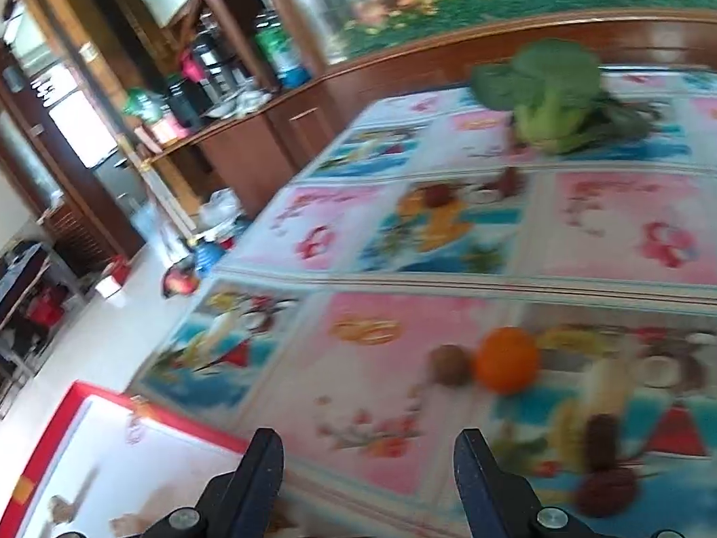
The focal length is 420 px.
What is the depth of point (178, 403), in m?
0.29
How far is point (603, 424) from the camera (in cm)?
15.1
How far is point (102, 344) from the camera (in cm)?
226.3
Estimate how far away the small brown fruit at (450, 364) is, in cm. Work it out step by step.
Physical size ~ 2.3 cm
Edge pixels: (450, 344), (450, 388)
Size in the image = 388 - 344 = 44 px
Depth = focal length * physical size / size in the image = 420 * 2.3 / 44 = 22.0 cm
